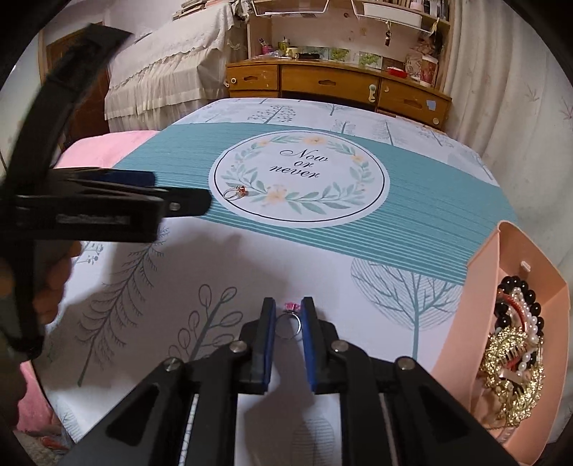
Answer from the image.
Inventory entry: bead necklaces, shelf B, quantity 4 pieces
Query: Would the point at [369, 403] be farther from the viewpoint than the point at [321, 78]? Yes or no?
Result: no
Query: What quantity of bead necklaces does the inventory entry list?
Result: The entry lists 4 pieces.
Query: Let me know the depth of the point at [193, 393].
Result: 6.3 cm
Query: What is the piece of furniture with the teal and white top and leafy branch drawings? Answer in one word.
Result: Table
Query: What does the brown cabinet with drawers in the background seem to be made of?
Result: Wood
Query: For my depth test, please say which of the point at [131, 171] and the point at [431, 150] is the farther object.
Result: the point at [431, 150]
Query: Of the point at [360, 357] and the spot near [341, 84], which lies nearer to the camera?
Result: the point at [360, 357]
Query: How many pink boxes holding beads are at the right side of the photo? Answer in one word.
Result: One
